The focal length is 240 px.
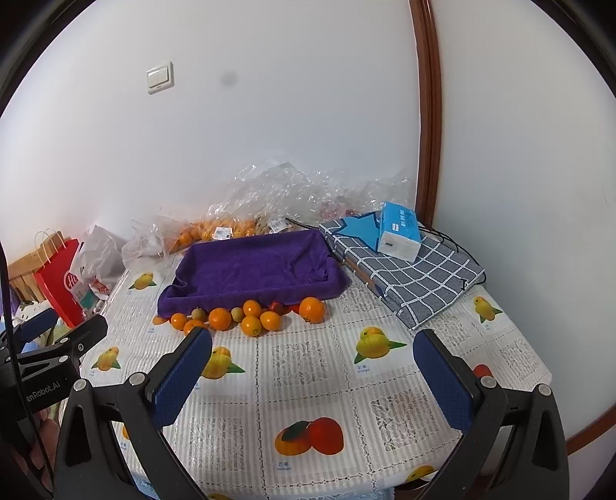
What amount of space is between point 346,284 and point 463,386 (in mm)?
391

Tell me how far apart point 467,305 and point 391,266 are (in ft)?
0.58

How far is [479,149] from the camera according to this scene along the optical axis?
1.505 ft

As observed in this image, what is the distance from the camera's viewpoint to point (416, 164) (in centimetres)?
69.3

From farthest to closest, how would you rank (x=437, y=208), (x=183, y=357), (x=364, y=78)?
1. (x=437, y=208)
2. (x=364, y=78)
3. (x=183, y=357)

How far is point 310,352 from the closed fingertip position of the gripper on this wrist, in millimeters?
231

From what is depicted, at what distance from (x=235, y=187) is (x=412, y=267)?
52.3cm

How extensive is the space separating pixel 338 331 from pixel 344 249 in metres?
0.18

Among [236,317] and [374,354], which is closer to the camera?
[374,354]

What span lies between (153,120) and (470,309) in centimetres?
93.3

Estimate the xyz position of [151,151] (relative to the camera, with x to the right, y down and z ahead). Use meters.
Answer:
(-0.494, -0.335, 0.542)

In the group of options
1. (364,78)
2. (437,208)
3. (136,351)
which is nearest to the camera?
(136,351)

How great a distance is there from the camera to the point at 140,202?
2.027ft

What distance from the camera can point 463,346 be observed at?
30.8 cm

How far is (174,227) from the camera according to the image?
1.871ft

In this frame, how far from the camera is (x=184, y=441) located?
0.680 ft

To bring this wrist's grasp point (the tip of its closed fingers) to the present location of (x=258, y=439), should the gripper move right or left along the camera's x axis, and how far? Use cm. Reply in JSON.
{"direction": "left", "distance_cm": 6.7}

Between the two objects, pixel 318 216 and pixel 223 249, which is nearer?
pixel 223 249

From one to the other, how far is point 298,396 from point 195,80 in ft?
2.54

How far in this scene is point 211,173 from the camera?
2.042ft

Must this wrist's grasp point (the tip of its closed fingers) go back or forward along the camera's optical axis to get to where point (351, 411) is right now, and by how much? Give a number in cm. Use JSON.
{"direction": "forward", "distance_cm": 12.4}

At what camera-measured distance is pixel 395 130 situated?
0.62m

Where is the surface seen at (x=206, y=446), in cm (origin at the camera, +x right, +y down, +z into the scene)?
(-13.5, 23.4, 20.8)

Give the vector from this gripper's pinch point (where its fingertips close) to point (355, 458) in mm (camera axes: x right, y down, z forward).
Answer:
(49, 193, 72)

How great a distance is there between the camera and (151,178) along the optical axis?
0.59m

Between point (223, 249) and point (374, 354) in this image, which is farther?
point (223, 249)

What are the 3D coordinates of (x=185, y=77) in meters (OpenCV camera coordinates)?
(-0.359, -0.518, 0.443)
